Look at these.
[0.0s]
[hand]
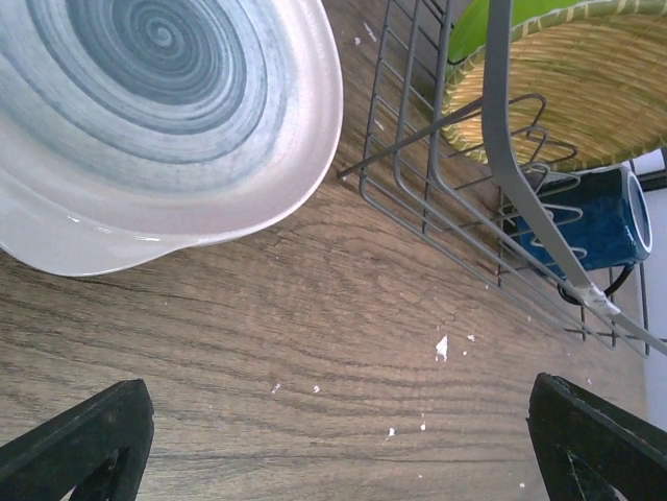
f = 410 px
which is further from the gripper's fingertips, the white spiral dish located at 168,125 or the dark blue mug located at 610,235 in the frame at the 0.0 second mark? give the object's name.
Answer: the dark blue mug
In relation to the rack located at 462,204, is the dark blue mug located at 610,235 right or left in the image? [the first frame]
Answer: right
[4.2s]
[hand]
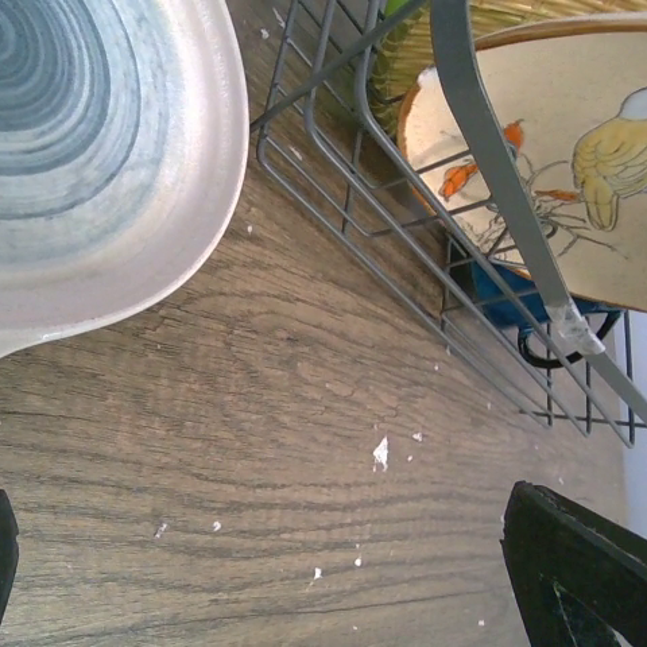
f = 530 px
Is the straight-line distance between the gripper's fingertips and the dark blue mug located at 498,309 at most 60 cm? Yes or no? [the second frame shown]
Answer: yes
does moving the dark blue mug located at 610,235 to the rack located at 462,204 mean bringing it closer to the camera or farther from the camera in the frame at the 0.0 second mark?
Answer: closer
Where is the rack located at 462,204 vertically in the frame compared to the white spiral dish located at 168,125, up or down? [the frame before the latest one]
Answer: down
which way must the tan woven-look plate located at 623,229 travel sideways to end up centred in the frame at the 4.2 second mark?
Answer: left
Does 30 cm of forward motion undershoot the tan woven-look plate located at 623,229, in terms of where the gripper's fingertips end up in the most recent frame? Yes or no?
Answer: no
